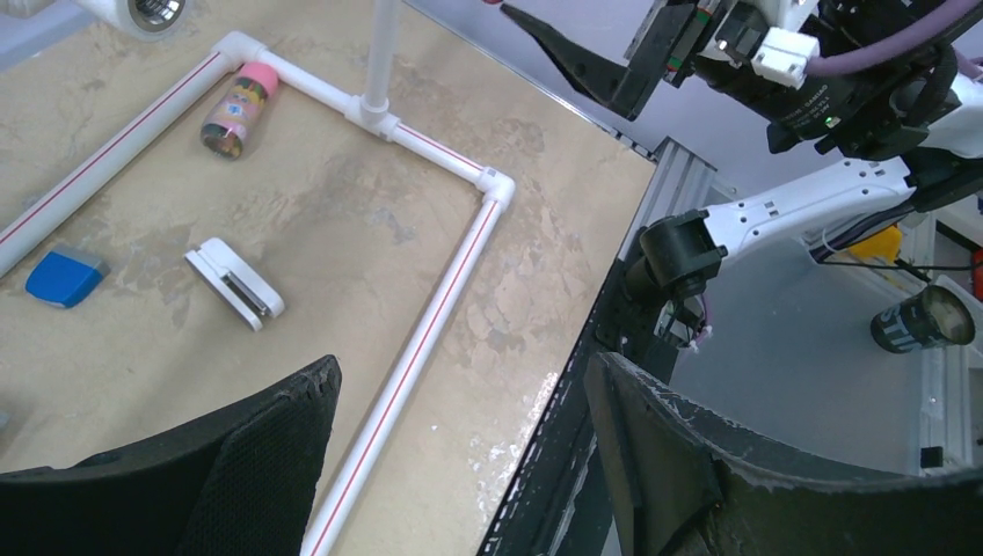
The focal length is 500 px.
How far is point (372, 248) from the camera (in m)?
0.579
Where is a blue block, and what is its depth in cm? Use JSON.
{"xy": [70, 271], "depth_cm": 45.5}
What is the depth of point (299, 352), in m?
0.506
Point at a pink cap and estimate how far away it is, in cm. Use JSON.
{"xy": [261, 72], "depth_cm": 59.2}
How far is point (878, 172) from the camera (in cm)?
48.4
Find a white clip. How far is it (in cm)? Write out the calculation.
Position in the image: (219, 265)
Endpoints: (201, 245), (269, 315)
Size in pixels = sqrt((269 - 201)^2 + (315 - 245)^2) = 98 px
Physical size ≈ 9.7 cm
Distance = focal length * physical size / size in pixels = 500 * 9.7 / 98 = 49.5 cm
